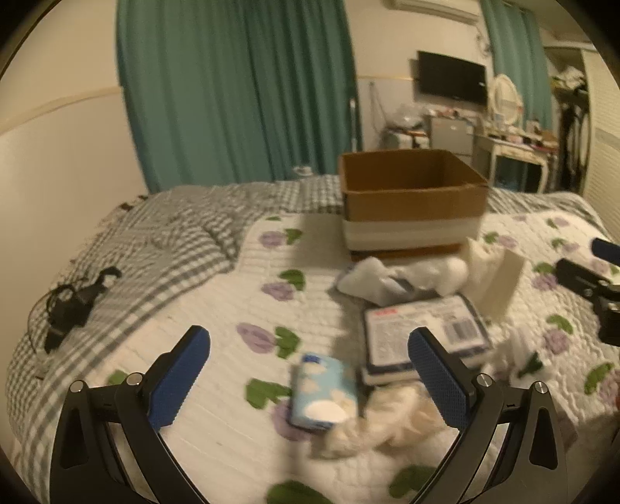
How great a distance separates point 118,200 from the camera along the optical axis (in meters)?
0.605

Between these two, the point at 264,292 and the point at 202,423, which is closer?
the point at 202,423

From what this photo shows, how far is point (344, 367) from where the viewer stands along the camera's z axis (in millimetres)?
207

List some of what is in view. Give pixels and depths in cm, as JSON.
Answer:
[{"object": "checked blanket", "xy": [163, 240], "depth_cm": 37.4}, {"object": "light blue tissue pack", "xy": [324, 392], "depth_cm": 17.4}, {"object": "cream folded cloth", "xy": [498, 277], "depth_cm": 21.3}, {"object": "printed label", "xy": [395, 335], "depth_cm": 18.8}, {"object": "open cardboard box", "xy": [413, 202], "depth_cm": 26.8}]

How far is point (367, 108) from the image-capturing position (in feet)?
5.778

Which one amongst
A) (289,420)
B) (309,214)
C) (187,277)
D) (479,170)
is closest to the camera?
(289,420)

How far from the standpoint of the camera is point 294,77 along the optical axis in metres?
1.707

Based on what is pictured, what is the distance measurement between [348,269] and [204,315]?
18.5 cm

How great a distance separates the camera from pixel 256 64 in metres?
1.592

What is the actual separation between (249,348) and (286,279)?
0.139 meters

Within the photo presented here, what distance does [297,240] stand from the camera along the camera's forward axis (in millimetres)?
387

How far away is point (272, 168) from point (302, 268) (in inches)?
83.16

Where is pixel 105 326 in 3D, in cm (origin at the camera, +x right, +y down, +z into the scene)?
(-17.3, 5.6, 14.6)

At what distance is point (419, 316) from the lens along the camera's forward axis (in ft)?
0.649

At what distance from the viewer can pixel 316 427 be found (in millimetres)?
152

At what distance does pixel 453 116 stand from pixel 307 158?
1423 millimetres

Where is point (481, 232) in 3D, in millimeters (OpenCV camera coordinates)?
(317, -51, 347)

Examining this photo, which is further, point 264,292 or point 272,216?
point 272,216
